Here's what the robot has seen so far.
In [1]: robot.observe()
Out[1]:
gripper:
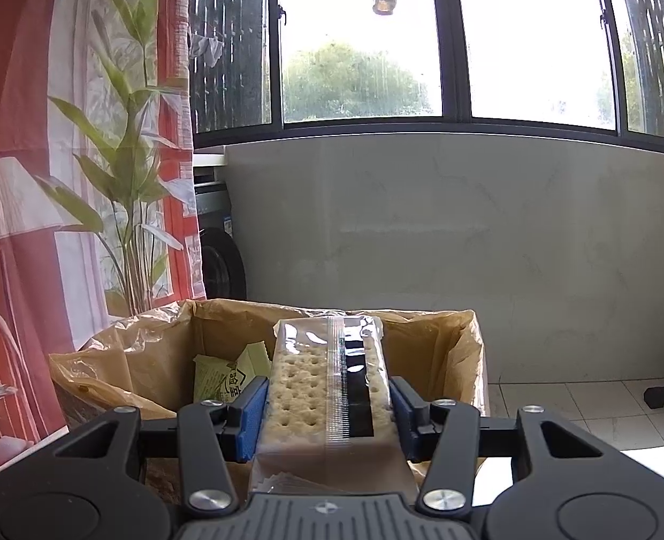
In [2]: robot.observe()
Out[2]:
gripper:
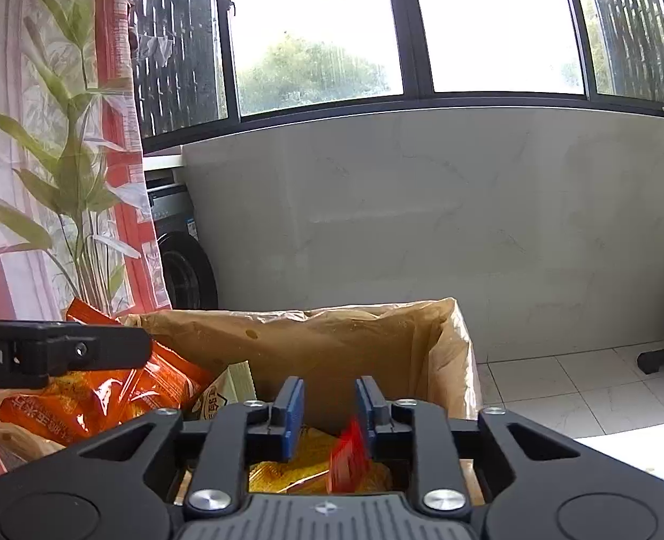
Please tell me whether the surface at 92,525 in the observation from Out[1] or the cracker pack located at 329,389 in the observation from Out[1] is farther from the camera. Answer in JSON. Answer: {"answer": "cracker pack located at 329,389 in the observation from Out[1]"}
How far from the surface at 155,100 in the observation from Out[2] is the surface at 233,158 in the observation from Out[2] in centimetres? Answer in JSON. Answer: {"answer_cm": 54.6}
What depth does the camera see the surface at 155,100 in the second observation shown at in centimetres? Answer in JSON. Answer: {"answer_cm": 153.1}
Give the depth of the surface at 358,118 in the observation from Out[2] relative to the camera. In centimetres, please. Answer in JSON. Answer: {"answer_cm": 130.4}
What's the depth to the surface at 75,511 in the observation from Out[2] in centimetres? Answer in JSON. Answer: {"answer_cm": 4.4}
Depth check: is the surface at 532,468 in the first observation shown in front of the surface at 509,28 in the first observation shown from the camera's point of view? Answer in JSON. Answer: {"answer": true}
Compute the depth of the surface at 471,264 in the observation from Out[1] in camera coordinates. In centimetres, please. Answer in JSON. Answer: {"answer_cm": 141.1}
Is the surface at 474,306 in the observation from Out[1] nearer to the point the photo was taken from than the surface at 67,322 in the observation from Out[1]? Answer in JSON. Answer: {"answer": false}
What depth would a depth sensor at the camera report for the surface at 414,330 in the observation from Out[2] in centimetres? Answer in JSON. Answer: {"answer_cm": 27.5}
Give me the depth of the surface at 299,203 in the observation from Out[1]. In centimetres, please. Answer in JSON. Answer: {"answer_cm": 150.3}
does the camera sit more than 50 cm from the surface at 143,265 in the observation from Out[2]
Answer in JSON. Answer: {"answer": true}
